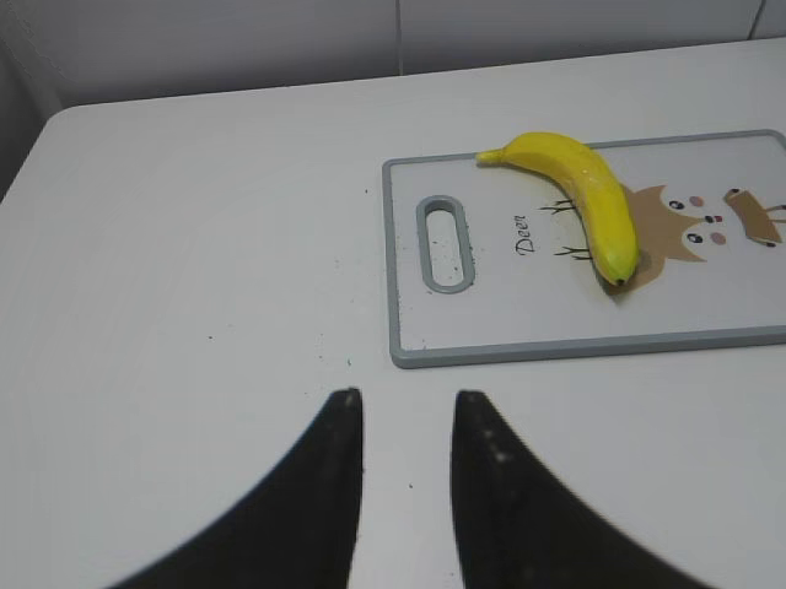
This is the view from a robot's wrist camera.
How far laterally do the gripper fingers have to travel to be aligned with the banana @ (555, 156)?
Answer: Just about 127 mm right.
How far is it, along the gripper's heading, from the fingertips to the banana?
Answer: Around 406 mm forward.
